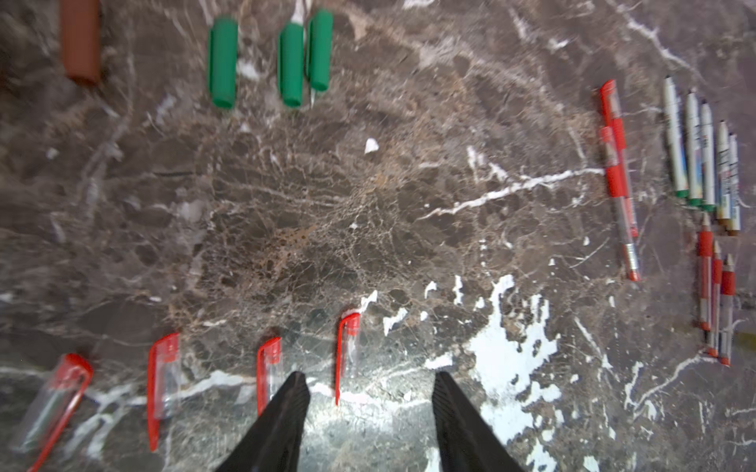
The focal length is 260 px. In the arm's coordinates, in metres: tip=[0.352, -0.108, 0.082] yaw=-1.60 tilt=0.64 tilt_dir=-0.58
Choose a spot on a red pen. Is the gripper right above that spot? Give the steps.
Red pen: pixel (610, 97)
Going straight down, the gripper lands at: (322, 332)
Gap right in the image: about 0.282 m
Gap up in the image: about 0.189 m
Image right, in the arm's axes = (cos(yaw), sin(yaw)) = (cos(-1.60), sin(-1.60)) = (-0.029, -1.000)
Image up, in the arm's axes = (-sin(yaw), cos(yaw)) = (1.000, -0.029)
Move = gap right * image right + gap up * image up = 0.282 * (-0.029, -1.000) + 0.189 * (1.000, -0.029) = (0.181, -0.287) m
Goal = tip + move = (0.352, -0.108) + (0.181, -0.287) = (0.533, -0.395) m
Length of the move = sqrt(0.181^2 + (-0.287)^2) = 0.339 m
Lined up (within 0.02 m)? 0.339 >= 0.02, so no
